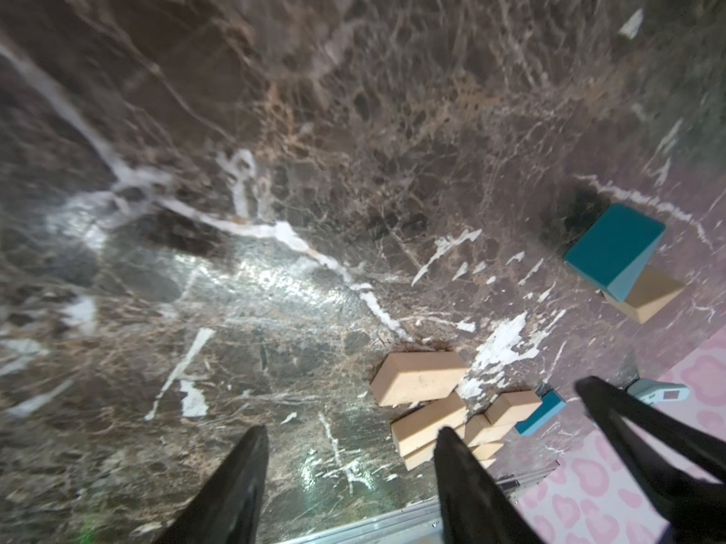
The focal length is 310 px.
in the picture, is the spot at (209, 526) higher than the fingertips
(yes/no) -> No.
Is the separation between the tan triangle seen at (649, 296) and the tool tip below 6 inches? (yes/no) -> no
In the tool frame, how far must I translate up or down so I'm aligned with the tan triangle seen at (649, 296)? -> For the arm to point straight at the tan triangle seen at (649, 296), its up/down shift in gripper coordinates is 1.1 inches down.
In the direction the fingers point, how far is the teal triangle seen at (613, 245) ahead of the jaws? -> The teal triangle seen at (613, 245) is 4.0 inches ahead.
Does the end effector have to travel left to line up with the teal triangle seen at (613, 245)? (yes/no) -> no
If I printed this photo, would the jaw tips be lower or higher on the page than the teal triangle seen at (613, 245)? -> In the photo, the jaw tips appear lower than the teal triangle seen at (613, 245).
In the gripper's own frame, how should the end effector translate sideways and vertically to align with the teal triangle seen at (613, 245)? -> The alignment correction needed for the teal triangle seen at (613, 245) in the gripper's frame is 6.0 inches right and 0.9 inches up.
